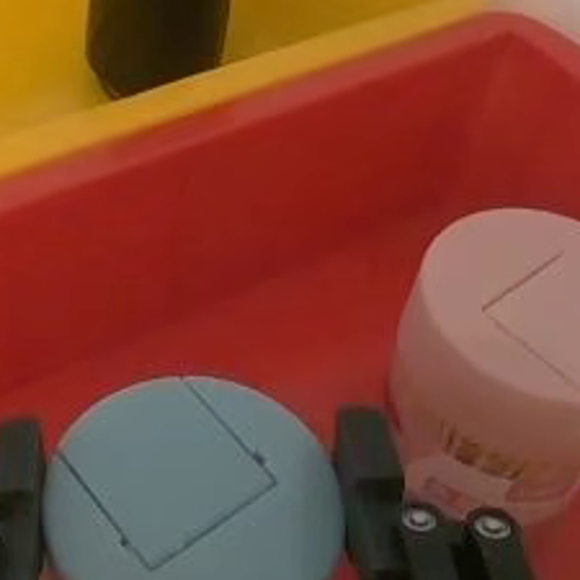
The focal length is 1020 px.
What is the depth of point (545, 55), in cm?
26.8
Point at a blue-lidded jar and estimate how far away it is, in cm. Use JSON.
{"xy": [189, 506], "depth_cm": 16.0}
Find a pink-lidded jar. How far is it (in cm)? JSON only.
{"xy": [532, 351], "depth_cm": 18.2}
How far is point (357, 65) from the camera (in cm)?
25.7
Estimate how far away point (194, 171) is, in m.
0.240
